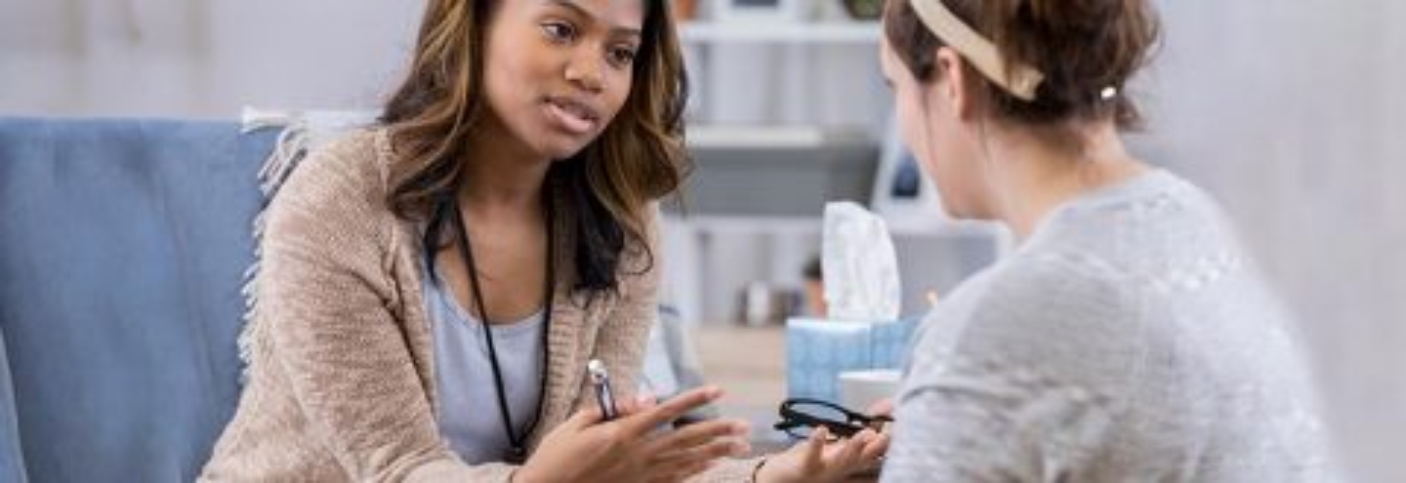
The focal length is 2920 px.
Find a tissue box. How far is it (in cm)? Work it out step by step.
Pixel: (839, 352)
Edges: (786, 367), (912, 332)
Size in the image = sqrt((912 - 786)**2 + (367 - 332)**2) = 131 px
Physical size ~ 17.6 cm
Distance from the camera = focal length * physical size / size in the image = 2920 * 17.6 / 131 = 392.3 cm
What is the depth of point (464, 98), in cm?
348.0
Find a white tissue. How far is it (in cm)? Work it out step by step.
Pixel: (859, 264)
Edges: (845, 203), (871, 320)
Size in the image = sqrt((871 - 845)**2 + (320 - 203)**2) = 120 px
Physical size ~ 17.0 cm
Distance from the camera = focal length * physical size / size in the image = 2920 * 17.0 / 120 = 413.7 cm
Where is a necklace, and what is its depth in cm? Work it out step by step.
Pixel: (487, 335)
Edges: (458, 203), (522, 461)
Size in the image = sqrt((522 - 458)**2 + (461 - 203)**2) = 266 px
Physical size ~ 33.0 cm
Distance from the camera = focal length * physical size / size in the image = 2920 * 33.0 / 266 = 362.3 cm
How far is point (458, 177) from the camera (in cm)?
355.6
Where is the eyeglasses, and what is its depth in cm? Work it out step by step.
Pixel: (824, 417)
Edges: (780, 414), (891, 420)
Size in the image = sqrt((891 - 780)**2 + (420 - 414)**2) = 111 px
Physical size ~ 12.9 cm
Distance from the camera = focal length * physical size / size in the image = 2920 * 12.9 / 111 = 339.4 cm
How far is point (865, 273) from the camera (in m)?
4.116
